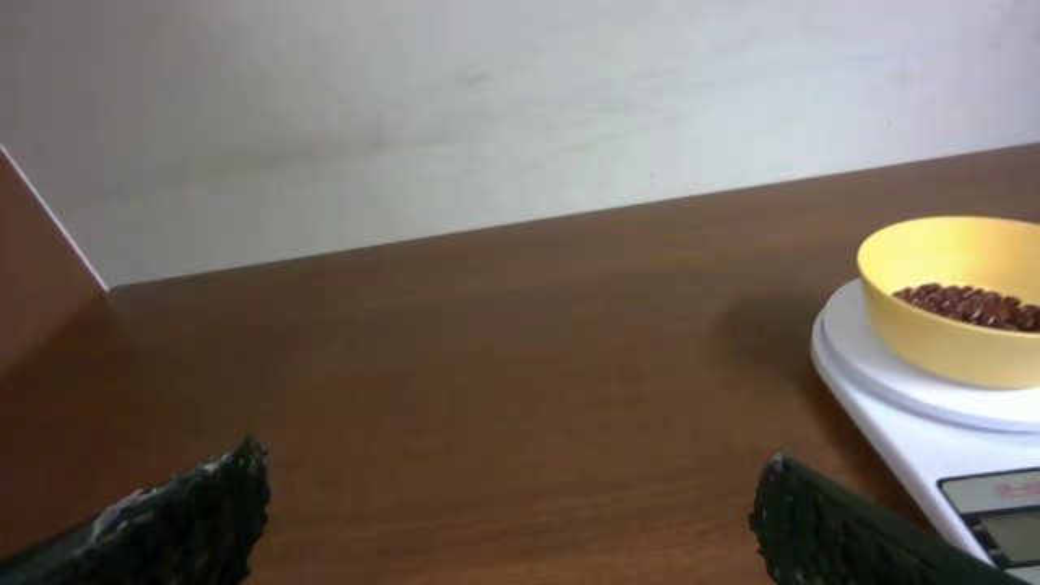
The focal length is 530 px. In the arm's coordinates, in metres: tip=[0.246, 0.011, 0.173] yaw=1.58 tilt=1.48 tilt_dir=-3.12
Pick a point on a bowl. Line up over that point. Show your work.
Bowl: at (948, 251)
Going straight down, the gripper lands: below the image
Error right in the image ≈ 0.254 m
Error up in the image ≈ 0.233 m
Image right, in the arm's axes = (cos(yaw), sin(yaw)) = (cos(1.58), sin(1.58)) = (-0.009, 1.000)
Image up, in the arm's axes = (-sin(yaw), cos(yaw)) = (-1.000, -0.009)
Move = error right * image right + error up * image up = 0.254 * (-0.009, 1.000) + 0.233 * (-1.000, -0.009) = (-0.235, 0.252) m
New position = tip + move = (0.246, 0.011) + (-0.235, 0.252) = (0.011, 0.263) m
Distance to move = sqrt((-0.235)^2 + 0.252^2) = 0.345 m
Lined up before moving (within 0.02 m)? 0.345 >= 0.02, so no
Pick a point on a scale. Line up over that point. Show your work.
Scale: at (951, 431)
Going straight down, the gripper lands: below the image
Error right in the image ≈ 0.198 m
Error up in the image ≈ 0.131 m
Image right, in the arm's axes = (cos(yaw), sin(yaw)) = (cos(1.58), sin(1.58)) = (-0.009, 1.000)
Image up, in the arm's axes = (-sin(yaw), cos(yaw)) = (-1.000, -0.009)
Move = error right * image right + error up * image up = 0.198 * (-0.009, 1.000) + 0.131 * (-1.000, -0.009) = (-0.133, 0.197) m
New position = tip + move = (0.246, 0.011) + (-0.133, 0.197) = (0.113, 0.208) m
Distance to move = sqrt((-0.133)^2 + 0.197^2) = 0.238 m
Lined up before moving (within 0.02 m)? 0.238 >= 0.02, so no
